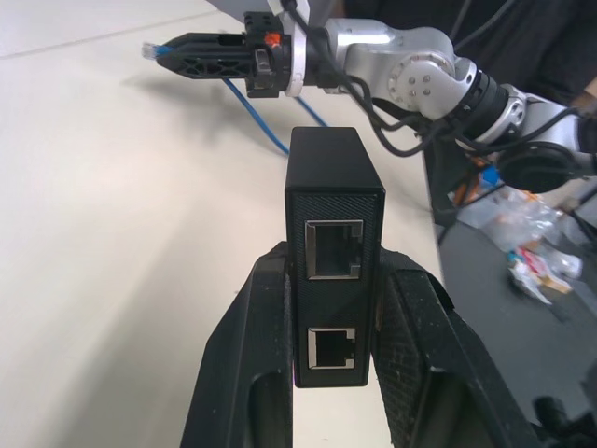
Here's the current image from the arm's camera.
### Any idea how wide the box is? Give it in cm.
1.9 cm

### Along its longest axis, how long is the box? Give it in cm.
6.9 cm

